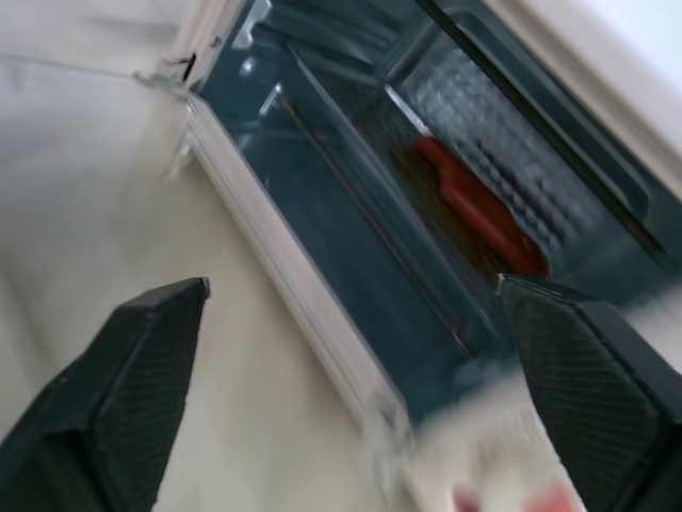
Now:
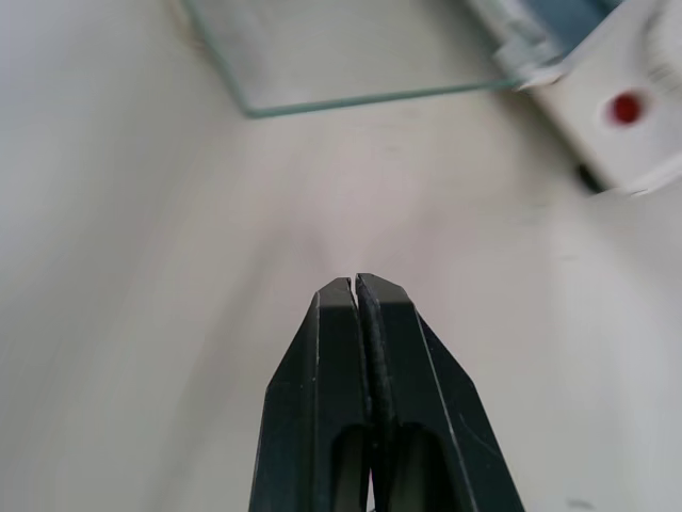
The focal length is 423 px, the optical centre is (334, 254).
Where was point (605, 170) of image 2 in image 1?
out of view
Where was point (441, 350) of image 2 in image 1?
on the gripper
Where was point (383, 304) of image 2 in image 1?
on the gripper
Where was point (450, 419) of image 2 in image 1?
on the gripper
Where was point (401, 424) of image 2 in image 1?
on the gripper
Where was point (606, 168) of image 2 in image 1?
out of view
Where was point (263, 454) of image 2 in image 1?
on the gripper
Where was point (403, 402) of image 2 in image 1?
on the gripper
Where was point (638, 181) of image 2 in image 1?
out of view
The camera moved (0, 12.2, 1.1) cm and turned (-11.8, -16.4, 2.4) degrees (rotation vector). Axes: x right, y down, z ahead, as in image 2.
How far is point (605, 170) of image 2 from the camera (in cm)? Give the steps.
Same point in image 1: out of view, so can't triangulate
Depth by eye: about 18.8 cm
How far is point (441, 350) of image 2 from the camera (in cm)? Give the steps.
Same point in image 1: it moves with the camera, so can't triangulate
Depth by eye: about 6.8 cm
